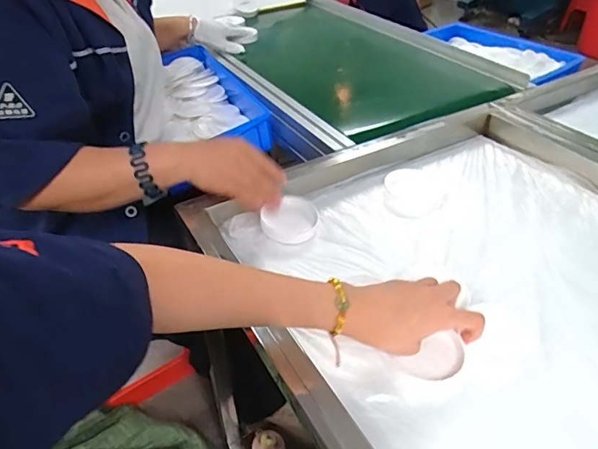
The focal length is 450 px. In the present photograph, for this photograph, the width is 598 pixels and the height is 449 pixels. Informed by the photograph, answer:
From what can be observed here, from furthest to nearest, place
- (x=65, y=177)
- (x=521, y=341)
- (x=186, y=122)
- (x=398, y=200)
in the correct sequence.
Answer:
1. (x=186, y=122)
2. (x=398, y=200)
3. (x=65, y=177)
4. (x=521, y=341)

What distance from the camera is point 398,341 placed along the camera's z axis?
41.6 centimetres

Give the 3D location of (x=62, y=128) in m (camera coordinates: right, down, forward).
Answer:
(-0.295, -0.120, 0.560)

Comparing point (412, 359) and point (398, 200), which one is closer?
point (412, 359)

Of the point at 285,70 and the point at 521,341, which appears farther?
the point at 285,70

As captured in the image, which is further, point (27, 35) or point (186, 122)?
point (186, 122)

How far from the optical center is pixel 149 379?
1.088 metres

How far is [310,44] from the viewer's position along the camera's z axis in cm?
142.6

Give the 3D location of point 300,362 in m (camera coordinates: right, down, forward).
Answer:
(0.002, 0.134, 0.441)

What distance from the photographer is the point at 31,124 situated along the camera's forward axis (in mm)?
540

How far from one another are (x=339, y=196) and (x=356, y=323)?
1.050 ft

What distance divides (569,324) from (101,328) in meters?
0.477

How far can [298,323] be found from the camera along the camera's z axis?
0.392 m

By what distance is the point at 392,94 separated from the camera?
1576 millimetres

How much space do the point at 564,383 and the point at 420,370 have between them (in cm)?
14.4

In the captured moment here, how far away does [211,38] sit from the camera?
1072 mm

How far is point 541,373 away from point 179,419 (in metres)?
0.920

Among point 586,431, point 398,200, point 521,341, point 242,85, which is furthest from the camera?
point 242,85

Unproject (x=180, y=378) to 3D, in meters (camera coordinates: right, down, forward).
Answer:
(-0.301, 0.391, 1.148)

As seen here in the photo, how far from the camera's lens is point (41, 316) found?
8.45 inches

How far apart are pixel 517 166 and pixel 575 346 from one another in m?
0.348

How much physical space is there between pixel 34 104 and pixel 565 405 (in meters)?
0.656

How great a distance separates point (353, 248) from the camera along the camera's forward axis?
0.596 meters
